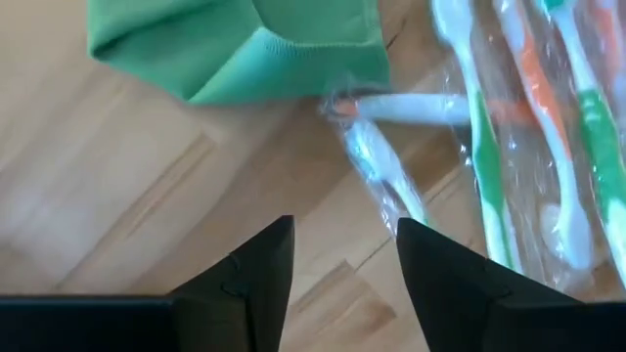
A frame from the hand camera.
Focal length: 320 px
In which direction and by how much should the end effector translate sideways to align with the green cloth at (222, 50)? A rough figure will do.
0.05 metres left, approximately.
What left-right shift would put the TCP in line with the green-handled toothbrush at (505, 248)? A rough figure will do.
0.08 metres right, roughly.
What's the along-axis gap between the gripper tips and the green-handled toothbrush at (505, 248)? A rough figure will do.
Around 0.04 metres forward.
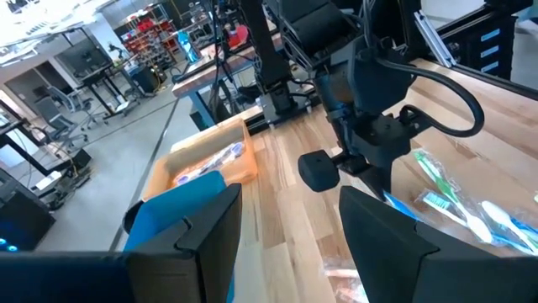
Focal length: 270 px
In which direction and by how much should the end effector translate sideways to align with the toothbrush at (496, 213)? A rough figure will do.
0.25 metres right, approximately.
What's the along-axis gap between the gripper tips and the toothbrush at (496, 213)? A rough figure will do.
Around 0.17 metres forward.
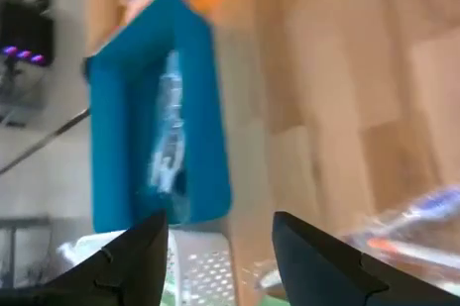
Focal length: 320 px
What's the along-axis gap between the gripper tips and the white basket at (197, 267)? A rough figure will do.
Around 0.14 metres forward.
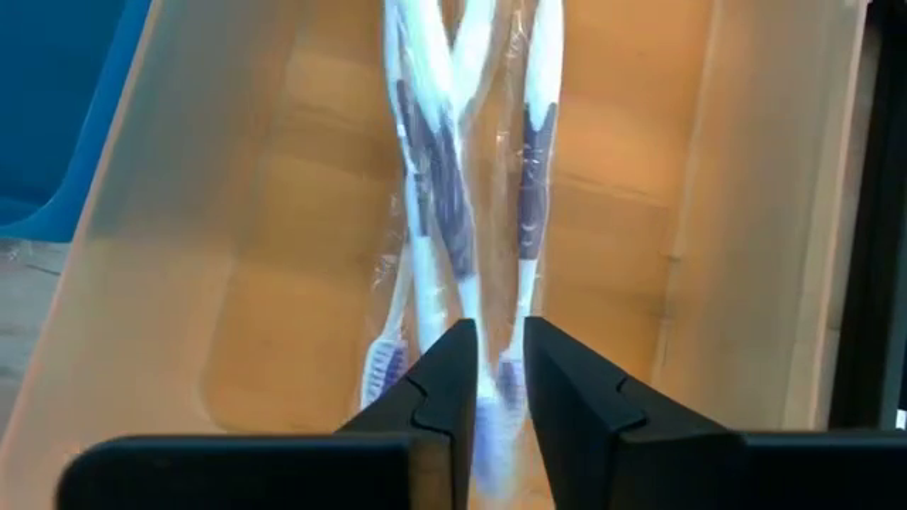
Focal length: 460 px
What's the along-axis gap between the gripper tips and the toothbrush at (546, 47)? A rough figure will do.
Around 0.10 metres forward.
